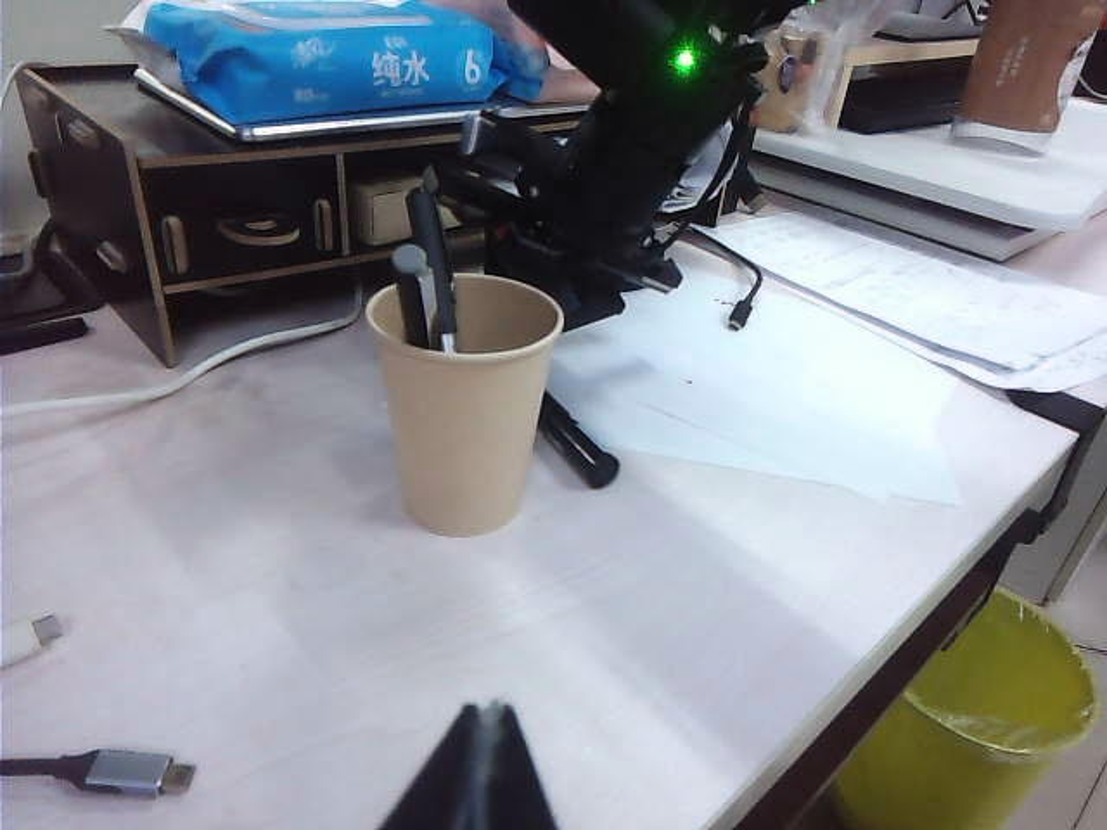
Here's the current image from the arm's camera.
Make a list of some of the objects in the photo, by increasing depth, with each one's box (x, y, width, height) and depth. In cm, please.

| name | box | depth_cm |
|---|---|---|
| white USB cable | [0, 616, 62, 51] | 25.8 |
| black pen | [391, 244, 38, 105] | 28.2 |
| beige paper cup | [367, 275, 197, 261] | 29.6 |
| black pen | [406, 187, 51, 166] | 29.8 |
| dark wooden desk organizer | [17, 66, 443, 301] | 38.4 |
| white USB cable | [3, 282, 360, 135] | 38.8 |
| blue wet wipes pack | [144, 0, 361, 124] | 39.2 |
| white paper sheet | [550, 268, 410, 235] | 46.4 |
| white paper sheet | [709, 213, 398, 164] | 57.2 |
| yellow trash bin | [834, 590, 264, 240] | 79.7 |

